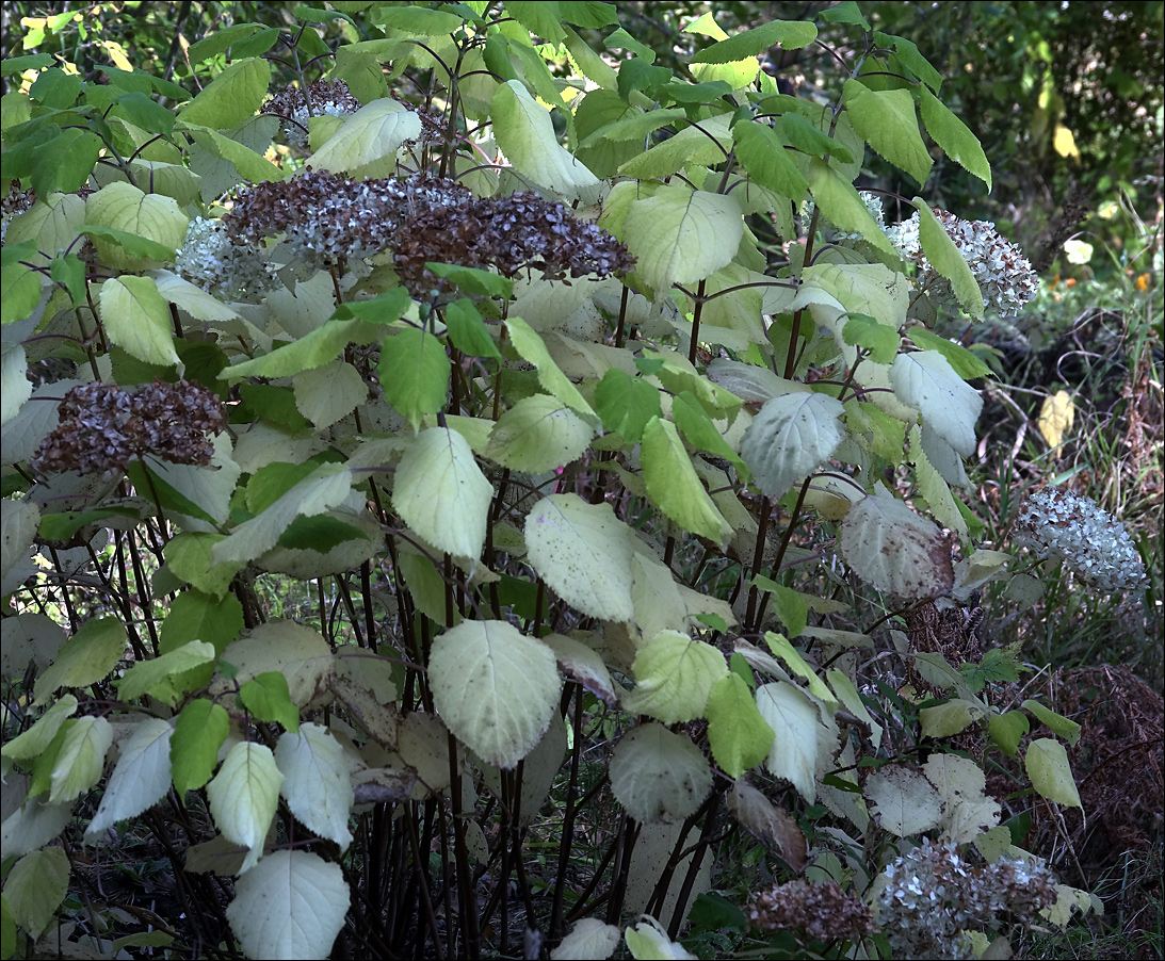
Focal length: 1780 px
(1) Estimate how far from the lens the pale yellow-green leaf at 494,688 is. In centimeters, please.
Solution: 121.5 cm
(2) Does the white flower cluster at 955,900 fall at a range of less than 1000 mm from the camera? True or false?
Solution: False
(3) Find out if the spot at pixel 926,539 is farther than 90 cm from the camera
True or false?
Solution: True
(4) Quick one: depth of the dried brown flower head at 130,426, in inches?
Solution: 48.4 in
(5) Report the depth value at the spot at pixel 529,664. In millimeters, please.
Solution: 1236 mm
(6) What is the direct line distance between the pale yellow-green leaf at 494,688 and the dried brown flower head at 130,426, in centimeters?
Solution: 30.9 cm
